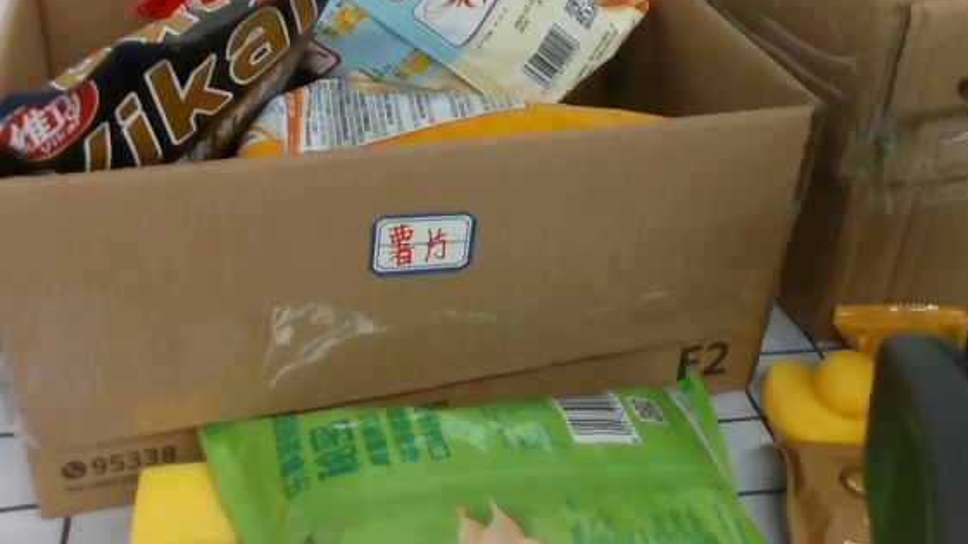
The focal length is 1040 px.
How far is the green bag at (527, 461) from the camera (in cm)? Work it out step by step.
Actual size ≈ 19.4 cm
Endpoints: (209, 461), (727, 461)
Size in the image = 727 - 209 = 518 px
Depth = focal length · actual size / size in the image = 1040 · 19.4 / 518 = 38.9 cm
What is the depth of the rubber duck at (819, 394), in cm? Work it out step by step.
Actual size ≈ 3.3 cm
Endpoints: (819, 365), (819, 441)
Size in the image = 441 - 365 = 76 px
Depth = focal length · actual size / size in the image = 1040 · 3.3 / 76 = 45.2 cm
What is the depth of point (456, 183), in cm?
36.5
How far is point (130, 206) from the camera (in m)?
0.33
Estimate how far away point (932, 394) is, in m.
0.09
